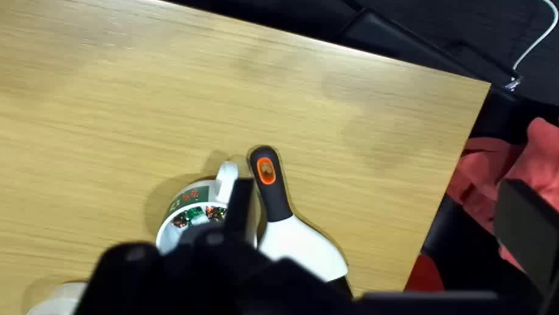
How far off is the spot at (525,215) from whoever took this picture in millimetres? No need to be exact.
137
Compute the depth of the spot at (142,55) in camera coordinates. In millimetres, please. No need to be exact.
529
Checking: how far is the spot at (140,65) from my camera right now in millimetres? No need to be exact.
533
